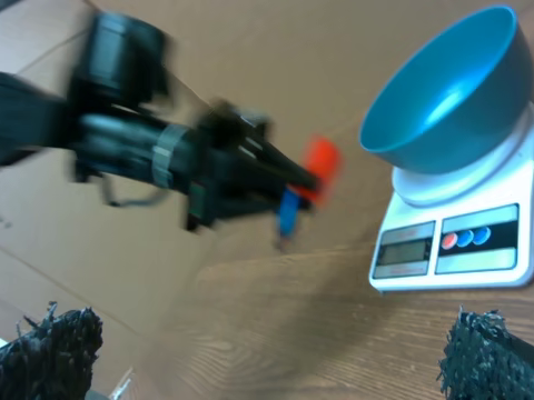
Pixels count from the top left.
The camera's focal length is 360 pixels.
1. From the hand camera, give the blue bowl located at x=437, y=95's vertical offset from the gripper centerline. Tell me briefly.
1.1 cm up.
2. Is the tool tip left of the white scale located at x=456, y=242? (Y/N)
Y
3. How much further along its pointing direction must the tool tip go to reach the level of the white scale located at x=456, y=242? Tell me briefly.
Roughly 18.8 cm ahead of the tips.
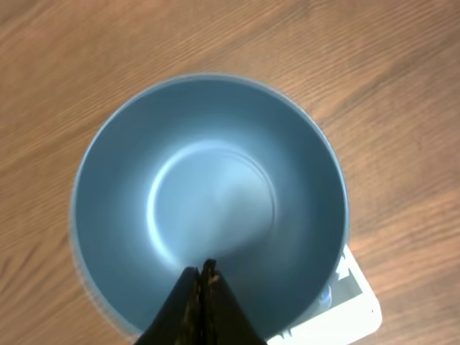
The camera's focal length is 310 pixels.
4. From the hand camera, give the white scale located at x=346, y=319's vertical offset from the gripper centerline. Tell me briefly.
13.8 cm down.
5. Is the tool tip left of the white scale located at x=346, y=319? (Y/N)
Y
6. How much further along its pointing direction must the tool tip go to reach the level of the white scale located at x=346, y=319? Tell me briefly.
Roughly 9.7 cm ahead of the tips.
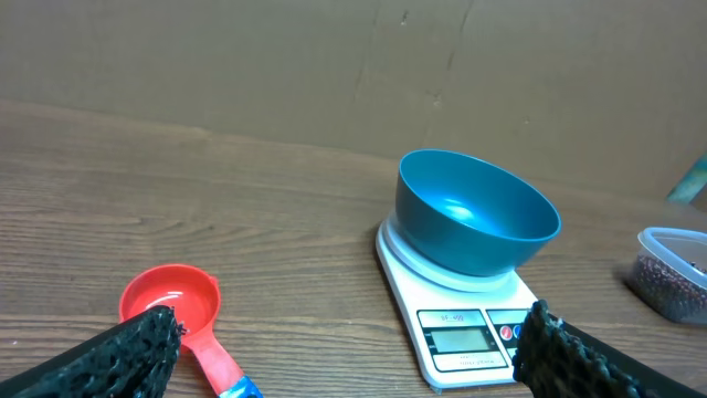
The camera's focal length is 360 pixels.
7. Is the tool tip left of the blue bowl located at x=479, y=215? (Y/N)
Y
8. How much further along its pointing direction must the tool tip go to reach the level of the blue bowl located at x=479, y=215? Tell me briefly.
Roughly 30.8 cm ahead of the tips.
